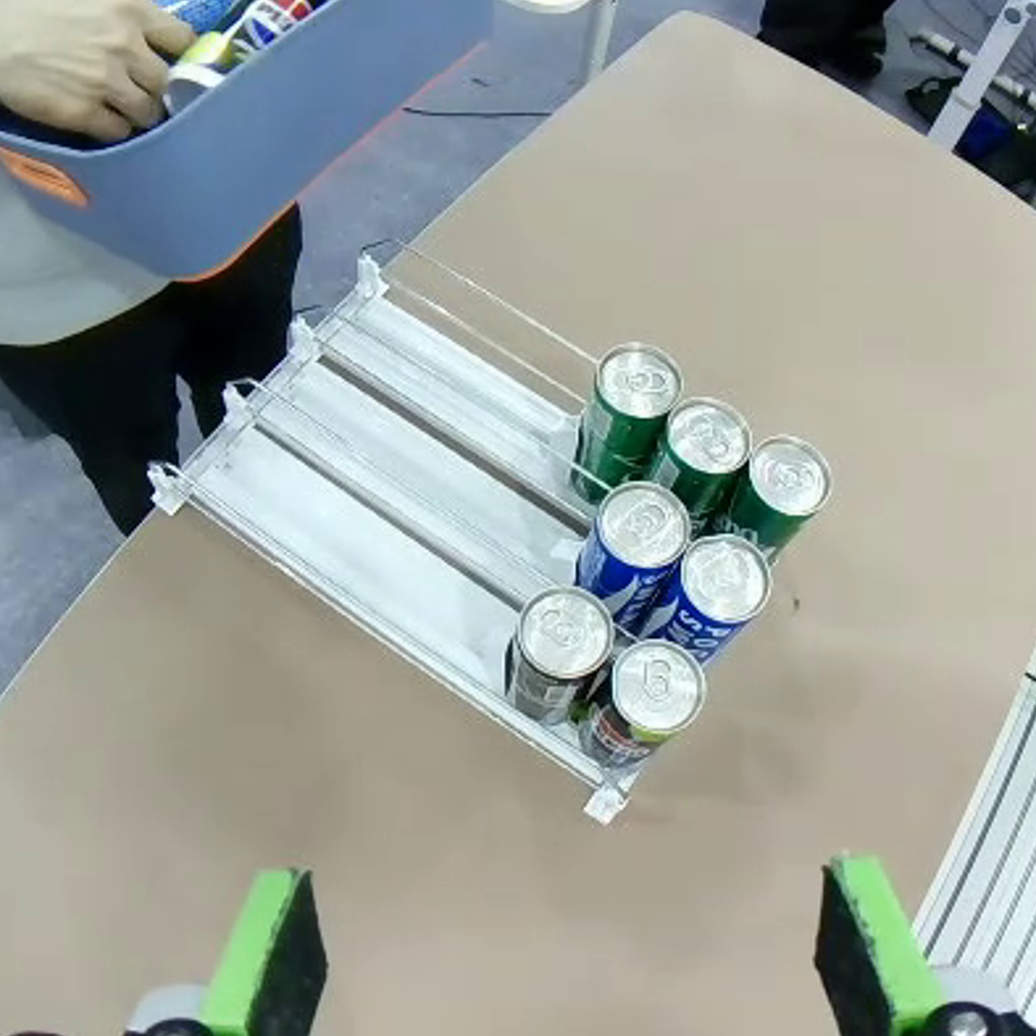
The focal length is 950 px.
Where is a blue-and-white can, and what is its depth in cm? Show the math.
Position in the image: (716, 590)
Opposite edges: (675, 577), (753, 620)
Apparent span = sqrt((753 - 675)**2 + (620 - 577)**2) = 89 px
Actual span ~ 4.9 cm
Distance from the camera = focal length * actual span / apparent span = 950 * 4.9 / 89 = 52.3 cm
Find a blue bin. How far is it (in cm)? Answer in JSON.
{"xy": [174, 198], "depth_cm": 41.7}
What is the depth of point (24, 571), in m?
1.459
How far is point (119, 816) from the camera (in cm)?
54.5
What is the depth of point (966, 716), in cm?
65.6
